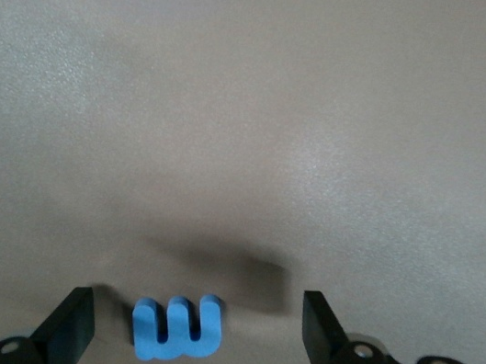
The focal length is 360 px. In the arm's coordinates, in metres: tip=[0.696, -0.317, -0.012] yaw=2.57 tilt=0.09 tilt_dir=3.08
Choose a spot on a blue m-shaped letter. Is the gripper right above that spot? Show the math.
Blue m-shaped letter: at (178, 326)
Spot straight below the gripper: (199, 307)
Error right in the picture ≈ -0.009 m
Error up in the picture ≈ -0.001 m
Picture right, in the arm's axes = (cos(yaw), sin(yaw)) = (cos(2.57), sin(2.57)) = (-0.841, 0.541)
Picture up, in the arm's axes = (-sin(yaw), cos(yaw)) = (-0.541, -0.841)
Move = error right * picture right + error up * picture up = -0.009 * (-0.841, 0.541) + (-0.001) * (-0.541, -0.841) = (0.008, -0.004) m
New position = tip + move = (0.696, -0.317) + (0.008, -0.004) = (0.704, -0.321) m
Distance to move = sqrt(0.008^2 + (-0.004)^2) = 0.009 m
Lined up (within 0.02 m)? 0.009 < 0.02, so yes
